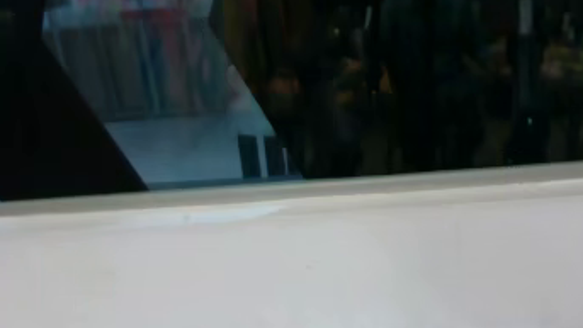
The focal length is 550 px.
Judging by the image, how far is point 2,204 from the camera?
2.555 feet

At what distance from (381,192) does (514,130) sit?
0.190 meters

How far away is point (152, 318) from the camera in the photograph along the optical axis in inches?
30.73

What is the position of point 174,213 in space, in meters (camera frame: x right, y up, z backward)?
(-0.149, -0.064, -0.722)

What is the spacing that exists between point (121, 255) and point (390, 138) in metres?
0.387

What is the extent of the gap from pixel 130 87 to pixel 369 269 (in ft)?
1.261

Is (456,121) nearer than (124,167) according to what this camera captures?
Yes

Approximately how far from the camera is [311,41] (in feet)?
2.208

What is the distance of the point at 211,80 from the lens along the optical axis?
69.9cm

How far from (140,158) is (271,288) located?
0.243 meters

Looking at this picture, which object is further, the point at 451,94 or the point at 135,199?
the point at 135,199

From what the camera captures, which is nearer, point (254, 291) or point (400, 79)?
point (400, 79)

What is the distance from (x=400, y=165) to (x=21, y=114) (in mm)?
492

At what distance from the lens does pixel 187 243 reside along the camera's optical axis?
2.408 feet

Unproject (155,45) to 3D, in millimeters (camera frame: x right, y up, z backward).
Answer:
(-164, 144, -690)

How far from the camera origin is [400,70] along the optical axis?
0.677 metres

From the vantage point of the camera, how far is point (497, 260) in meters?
0.706

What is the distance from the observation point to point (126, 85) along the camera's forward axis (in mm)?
711

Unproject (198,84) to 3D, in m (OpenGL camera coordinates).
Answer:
(-0.115, 0.099, -0.703)

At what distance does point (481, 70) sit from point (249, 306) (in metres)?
0.437

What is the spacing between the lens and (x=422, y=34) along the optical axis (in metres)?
0.660
